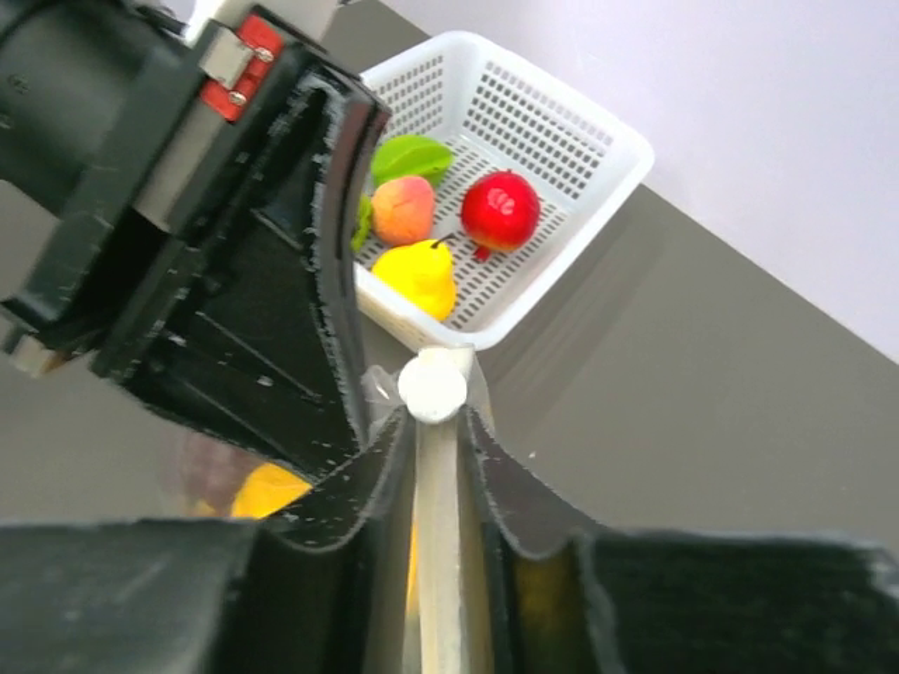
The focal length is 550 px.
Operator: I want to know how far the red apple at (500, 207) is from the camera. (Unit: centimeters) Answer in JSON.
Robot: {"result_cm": 51}
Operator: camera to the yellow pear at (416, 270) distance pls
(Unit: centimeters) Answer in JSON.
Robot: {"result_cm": 44}
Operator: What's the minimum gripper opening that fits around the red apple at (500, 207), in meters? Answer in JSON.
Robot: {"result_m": 0.08}
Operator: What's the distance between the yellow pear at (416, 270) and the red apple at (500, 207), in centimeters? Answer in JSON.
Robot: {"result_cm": 12}
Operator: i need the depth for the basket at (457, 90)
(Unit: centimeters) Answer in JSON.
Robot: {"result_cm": 63}
